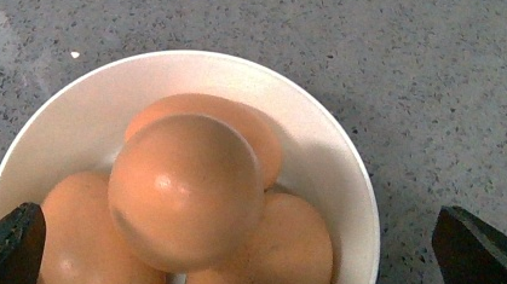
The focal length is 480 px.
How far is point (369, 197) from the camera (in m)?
0.14
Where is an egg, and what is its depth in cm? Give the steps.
Position in the image: (185, 183)
Endpoints: (124, 235), (248, 146)
Span in pixels = √((248 − 124)² + (235 − 146)²) = 153 px
True span ≈ 3.8 cm
Depth = focal length × true span ÷ span in pixels = 480 × 3.8 ÷ 153 = 11.9 cm
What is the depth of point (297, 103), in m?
0.17
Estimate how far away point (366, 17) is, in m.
0.25
